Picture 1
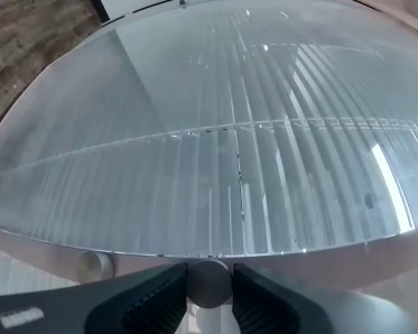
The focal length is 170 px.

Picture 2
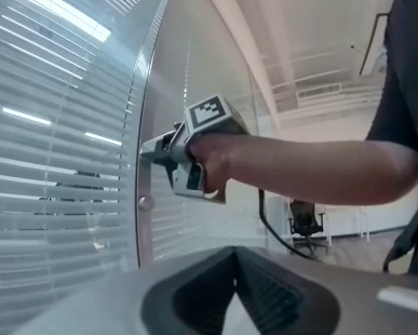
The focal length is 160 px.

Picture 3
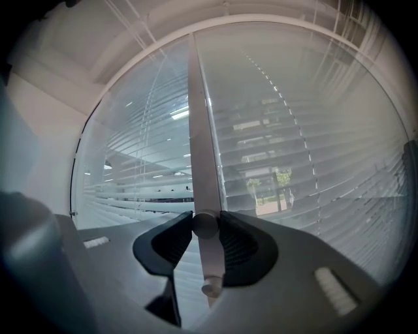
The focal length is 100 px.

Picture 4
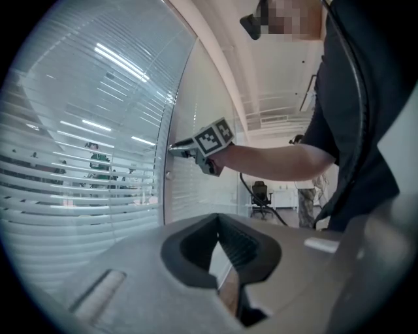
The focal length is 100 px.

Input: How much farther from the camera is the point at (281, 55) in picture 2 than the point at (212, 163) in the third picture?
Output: 2142 mm
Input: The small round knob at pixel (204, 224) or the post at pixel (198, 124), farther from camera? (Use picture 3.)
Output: the post
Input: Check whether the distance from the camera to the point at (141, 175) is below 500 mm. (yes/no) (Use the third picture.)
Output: yes
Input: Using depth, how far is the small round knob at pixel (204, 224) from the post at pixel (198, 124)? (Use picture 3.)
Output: ~122 mm
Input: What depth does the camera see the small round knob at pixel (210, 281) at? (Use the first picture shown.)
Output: ~98 mm
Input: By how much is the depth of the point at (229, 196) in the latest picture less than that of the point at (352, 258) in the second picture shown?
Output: 638 mm
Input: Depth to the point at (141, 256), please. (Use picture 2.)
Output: ~300 mm
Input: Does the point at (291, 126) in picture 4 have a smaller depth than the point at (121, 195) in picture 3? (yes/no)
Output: no
